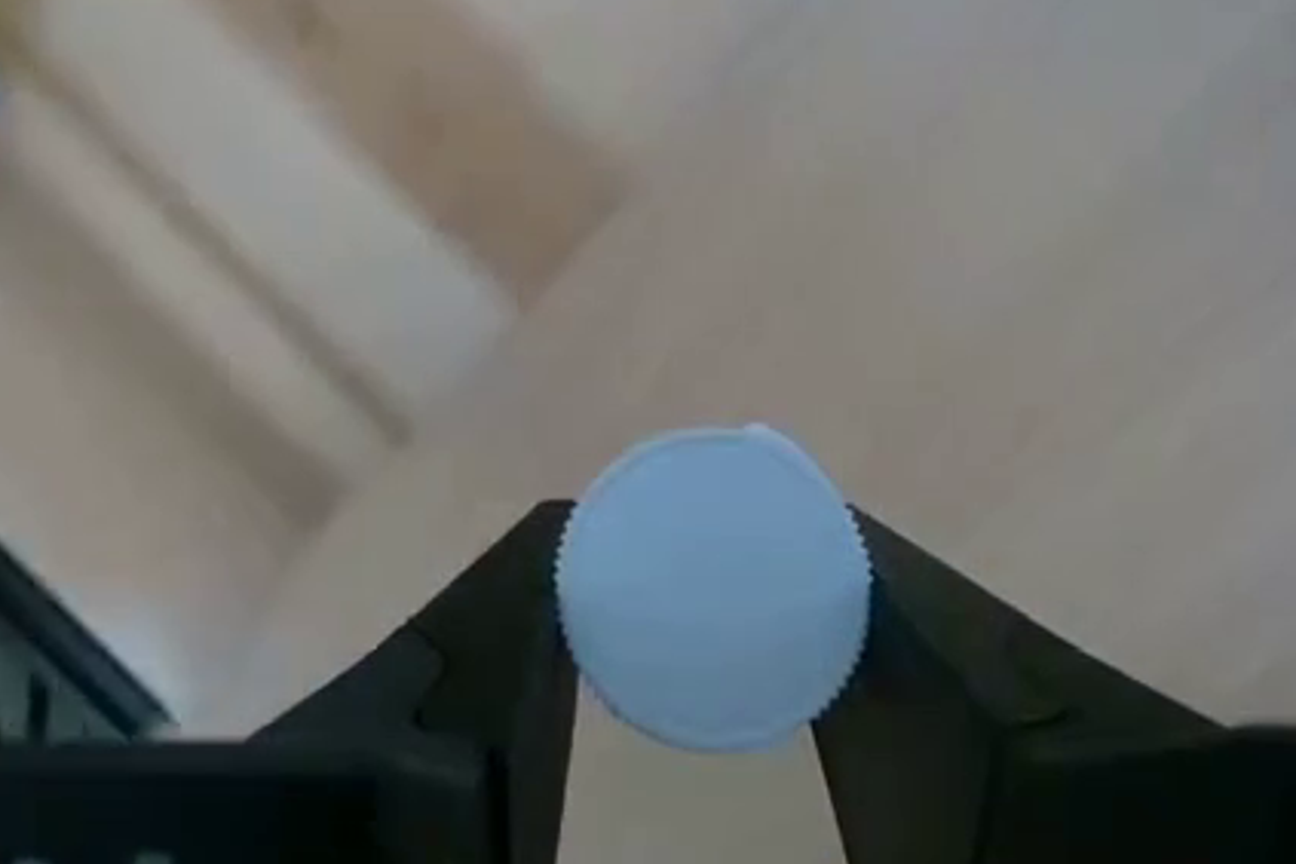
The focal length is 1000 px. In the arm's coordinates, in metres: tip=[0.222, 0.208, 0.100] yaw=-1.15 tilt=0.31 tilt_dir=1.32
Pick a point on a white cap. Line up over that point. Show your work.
White cap: at (712, 580)
Where the gripper would land: (681, 545)
Offset right in the image ≈ 0.007 m
Offset up in the image ≈ 0.006 m (as if seen from straight overhead; perspective puts the point's pixel below the landing spot)
Image right, in the arm's axes = (cos(yaw), sin(yaw)) = (cos(-1.15), sin(-1.15)) = (0.408, -0.913)
Image up, in the arm's axes = (-sin(yaw), cos(yaw)) = (0.913, 0.408)
Move = offset right × image right + offset up × image up = 0.007 × (0.408, -0.913) + 0.006 × (0.913, 0.408) = (0.008, -0.004) m
Target = tip + move = (0.222, 0.208) + (0.008, -0.004) = (0.230, 0.204) m
Distance to move = √(0.008² + (-0.004)²) = 0.009 m
Lined up already (within 0.02 m)? 0.009 < 0.02, so yes
